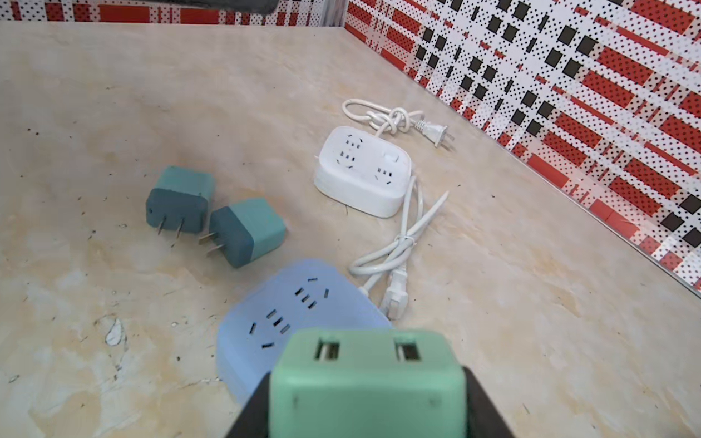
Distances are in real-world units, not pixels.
**Question:** How far is point (207, 65) located from point (454, 242)?
**Answer:** 38.2 cm

**Question:** Is the light green plug near (365, 413) at less than 5 cm from the camera? Reply YES or NO.
**Answer:** NO

**Question:** Range to point (207, 65)?
**Answer:** 48.9 cm

**Question:** How far does the camera sit from point (454, 242)?
**Answer:** 39.6 cm

